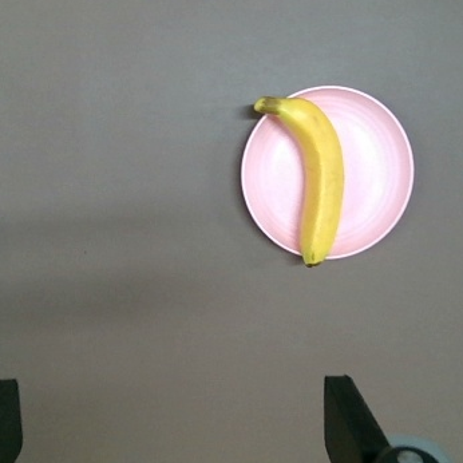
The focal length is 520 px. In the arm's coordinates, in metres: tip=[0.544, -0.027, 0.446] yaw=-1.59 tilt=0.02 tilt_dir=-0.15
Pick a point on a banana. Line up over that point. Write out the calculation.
Banana: at (303, 118)
Spot straight below the gripper: (193, 210)
Error right in the picture ≈ 0.120 m
Error up in the picture ≈ 0.104 m
Picture right, in the arm's axes = (cos(yaw), sin(yaw)) = (cos(-1.59), sin(-1.59)) = (-0.019, -1.000)
Picture up, in the arm's axes = (-sin(yaw), cos(yaw)) = (1.000, -0.019)
Move = error right × picture right + error up × picture up = 0.120 × (-0.019, -1.000) + 0.104 × (1.000, -0.019) = (0.102, -0.122) m
Target = tip + move = (0.544, -0.027) + (0.102, -0.122) = (0.646, -0.149) m
Length of the move = √(0.102² + (-0.122)²) = 0.159 m
Already lined up (within 0.02 m)? 0.159 ≥ 0.02, so no
